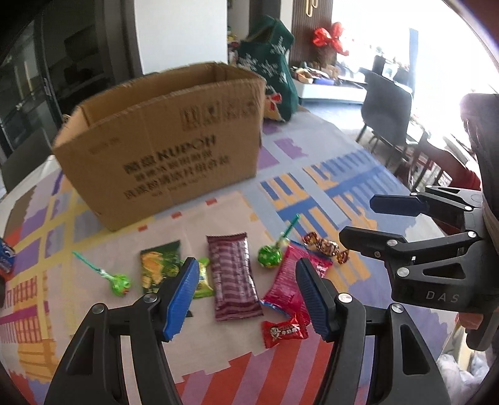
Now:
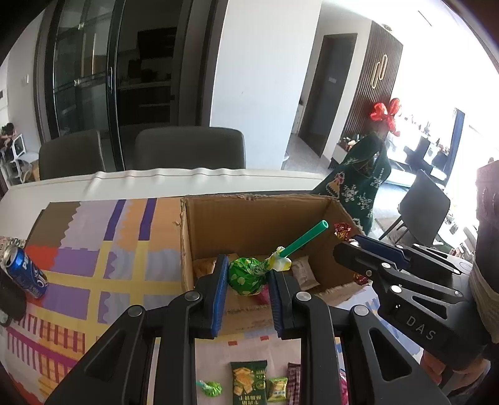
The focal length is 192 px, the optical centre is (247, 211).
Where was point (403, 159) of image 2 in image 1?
[362, 79]
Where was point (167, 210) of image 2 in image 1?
hidden
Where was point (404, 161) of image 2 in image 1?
[363, 81]
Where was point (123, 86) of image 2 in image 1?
[65, 94]
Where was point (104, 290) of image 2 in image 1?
[49, 230]
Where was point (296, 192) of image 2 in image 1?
hidden
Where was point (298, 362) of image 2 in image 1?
[223, 237]
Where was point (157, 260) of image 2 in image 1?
hidden
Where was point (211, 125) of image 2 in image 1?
hidden
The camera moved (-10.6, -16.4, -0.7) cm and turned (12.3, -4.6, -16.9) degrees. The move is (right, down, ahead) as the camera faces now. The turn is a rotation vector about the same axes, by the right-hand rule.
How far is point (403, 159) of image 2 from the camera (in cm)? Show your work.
Match in image 1: (362, 79)
Lens distortion: too large to triangulate
Estimated depth ≈ 260.9 cm
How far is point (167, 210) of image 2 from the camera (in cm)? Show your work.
Match in image 1: hidden, so can't triangulate
Estimated depth ≈ 42.5 cm
